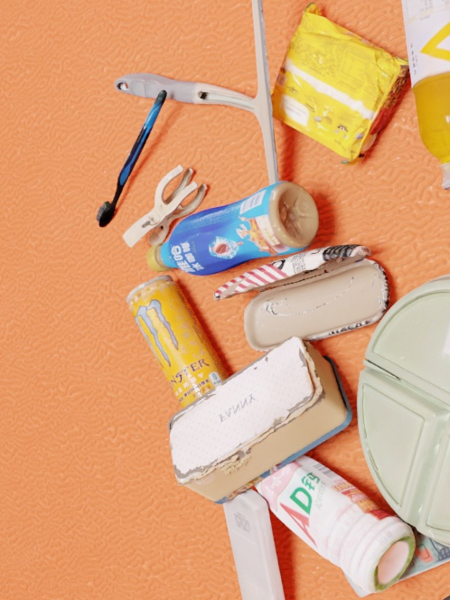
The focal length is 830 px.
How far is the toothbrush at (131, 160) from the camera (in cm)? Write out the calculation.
Edges: (166, 91), (100, 226)
Actual size parallel to the image plane ≈ 16.1 cm
Size in the image = √((166 - 100)² + (226 - 91)²) = 150 px
Depth = focal length × actual size / size in the image = 830 × 16.1 / 150 = 89.1 cm
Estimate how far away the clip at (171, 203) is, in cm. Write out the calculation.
Edges: (194, 172), (124, 243)
Actual size parallel to the image plane ≈ 10.4 cm
Size in the image = √((194 - 124)² + (243 - 172)²) = 100 px
Depth = focal length × actual size / size in the image = 830 × 10.4 / 100 = 86.3 cm
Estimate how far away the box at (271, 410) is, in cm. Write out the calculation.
Edges: (175, 472), (337, 371)
Actual size parallel to the image plane ≈ 17.9 cm
Size in the image = √((337 - 175)² + (472 - 371)²) = 191 px
Depth = focal length × actual size / size in the image = 830 × 17.9 / 191 = 77.8 cm
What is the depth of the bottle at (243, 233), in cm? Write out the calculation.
Edges: (148, 264), (316, 207)
Actual size parallel to the image plane ≈ 17.4 cm
Size in the image = √((316 - 148)² + (264 - 207)²) = 177 px
Depth = focal length × actual size / size in the image = 830 × 17.4 / 177 = 81.6 cm
